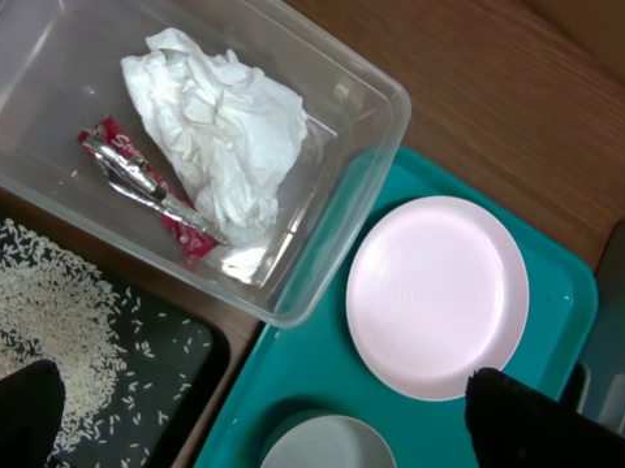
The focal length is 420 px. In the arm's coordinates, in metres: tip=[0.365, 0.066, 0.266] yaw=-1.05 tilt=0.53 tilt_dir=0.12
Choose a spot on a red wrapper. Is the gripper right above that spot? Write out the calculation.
Red wrapper: pixel (197, 242)
Where the gripper would land: (204, 295)
Offset right in the image: about 0.000 m
Offset up in the image: about 0.034 m
Image right, in the arm's axes = (cos(yaw), sin(yaw)) = (cos(-1.05), sin(-1.05)) = (0.498, -0.867)
Image up, in the arm's axes = (-sin(yaw), cos(yaw)) = (0.867, 0.498)
Move = offset right * image right + offset up * image up = 0.000 * (0.498, -0.867) + 0.034 * (0.867, 0.498) = (0.029, 0.017) m
Goal = tip + move = (0.365, 0.066) + (0.029, 0.017) = (0.394, 0.083) m
Length of the move = sqrt(0.029^2 + 0.017^2) = 0.034 m
Lined up (within 0.02 m)? 0.034 >= 0.02, so no
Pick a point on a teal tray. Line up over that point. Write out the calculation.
Teal tray: pixel (305, 372)
Where the gripper would land: (204, 295)
Offset right in the image: about 0.098 m
Offset up in the image: about -0.080 m
Image right, in the arm's axes = (cos(yaw), sin(yaw)) = (cos(-1.05), sin(-1.05)) = (0.498, -0.867)
Image up, in the arm's axes = (-sin(yaw), cos(yaw)) = (0.867, 0.498)
Move = offset right * image right + offset up * image up = 0.098 * (0.498, -0.867) + (-0.080) * (0.867, 0.498) = (-0.021, -0.125) m
Goal = tip + move = (0.365, 0.066) + (-0.021, -0.125) = (0.344, -0.059) m
Length of the move = sqrt((-0.021)^2 + (-0.125)^2) = 0.127 m
Lined up to begin with (within 0.02 m)? 0.127 >= 0.02, so no
